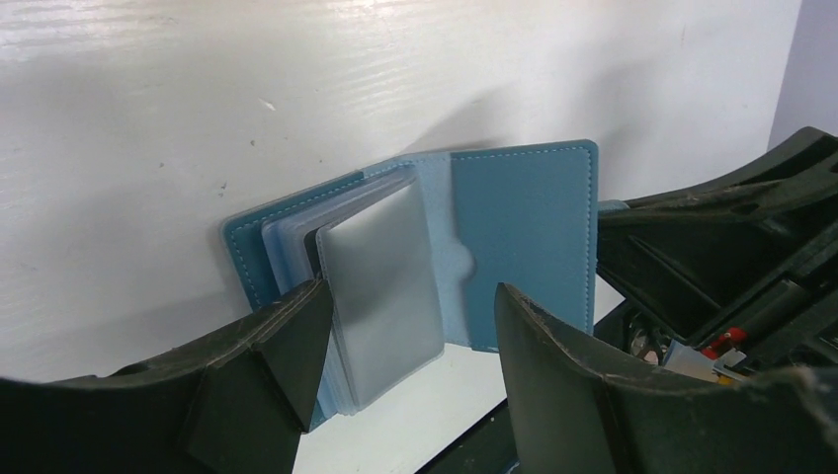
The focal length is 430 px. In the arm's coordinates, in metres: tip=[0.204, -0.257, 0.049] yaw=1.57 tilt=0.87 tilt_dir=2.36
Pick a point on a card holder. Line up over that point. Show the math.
Card holder: at (507, 197)
Going straight down, the gripper lands at: (380, 273)
Offset right in the image ≈ 0.049 m
Offset up in the image ≈ 0.026 m
Image right, in the arm's axes = (cos(yaw), sin(yaw)) = (cos(1.57), sin(1.57)) = (0.001, 1.000)
Image up, in the arm's axes = (-sin(yaw), cos(yaw)) = (-1.000, 0.001)
Move = offset right × image right + offset up × image up = 0.049 × (0.001, 1.000) + 0.026 × (-1.000, 0.001) = (-0.026, 0.049) m
Goal = tip + move = (0.204, -0.257) + (-0.026, 0.049) = (0.178, -0.208) m
Distance to move = √((-0.026)² + 0.049²) = 0.055 m
Lined up already (within 0.02 m)? 0.055 ≥ 0.02, so no
